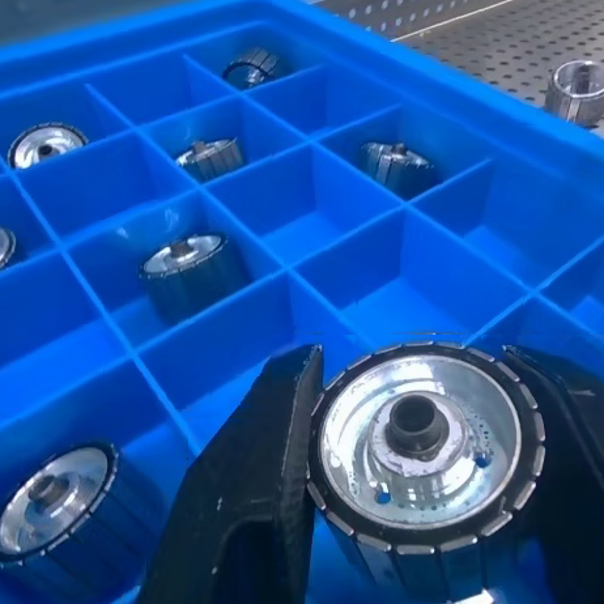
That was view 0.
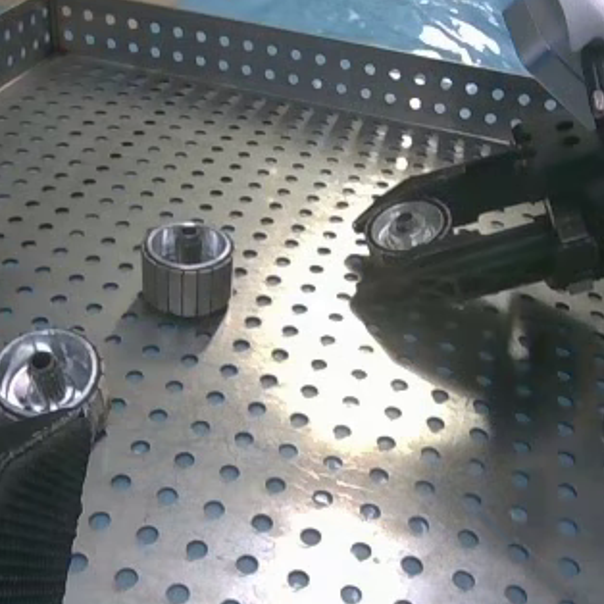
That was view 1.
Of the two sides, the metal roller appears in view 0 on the right.
